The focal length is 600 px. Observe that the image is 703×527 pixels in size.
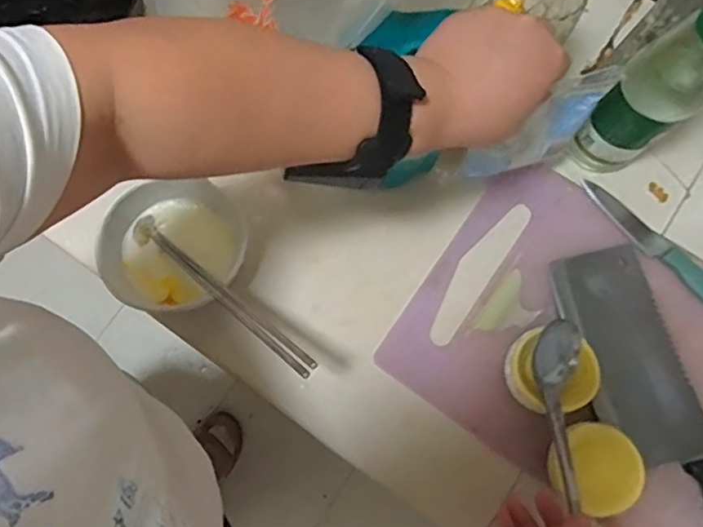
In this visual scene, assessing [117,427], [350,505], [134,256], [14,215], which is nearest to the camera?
[14,215]

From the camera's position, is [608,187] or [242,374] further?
[608,187]

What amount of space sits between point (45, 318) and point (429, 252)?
0.388m

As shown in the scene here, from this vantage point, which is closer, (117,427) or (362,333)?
(117,427)

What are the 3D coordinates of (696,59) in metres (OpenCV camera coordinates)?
(0.253, -0.152, 0.483)

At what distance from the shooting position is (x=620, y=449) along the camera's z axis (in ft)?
1.693

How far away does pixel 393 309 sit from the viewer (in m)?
0.553

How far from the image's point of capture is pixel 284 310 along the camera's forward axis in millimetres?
548

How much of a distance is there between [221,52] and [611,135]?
1.287ft

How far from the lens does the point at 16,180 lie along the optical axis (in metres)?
0.207

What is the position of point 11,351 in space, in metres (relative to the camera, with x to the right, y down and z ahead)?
(-0.124, 0.032, 0.205)

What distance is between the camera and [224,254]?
536 millimetres

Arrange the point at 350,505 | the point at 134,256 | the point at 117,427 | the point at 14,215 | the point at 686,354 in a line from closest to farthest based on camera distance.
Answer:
the point at 14,215, the point at 117,427, the point at 134,256, the point at 686,354, the point at 350,505

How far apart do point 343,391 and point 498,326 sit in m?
0.148

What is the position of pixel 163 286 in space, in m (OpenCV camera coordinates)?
(-0.167, 0.021, 0.514)

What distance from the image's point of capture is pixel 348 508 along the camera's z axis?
4.088 ft

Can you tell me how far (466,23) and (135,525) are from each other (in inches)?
12.97

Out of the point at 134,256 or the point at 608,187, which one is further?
the point at 608,187

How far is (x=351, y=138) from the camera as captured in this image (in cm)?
32.7

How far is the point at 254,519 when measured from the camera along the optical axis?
4.088ft

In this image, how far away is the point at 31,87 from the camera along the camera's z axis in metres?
0.211

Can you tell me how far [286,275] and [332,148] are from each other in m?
0.245

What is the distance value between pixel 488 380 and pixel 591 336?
9.9 cm
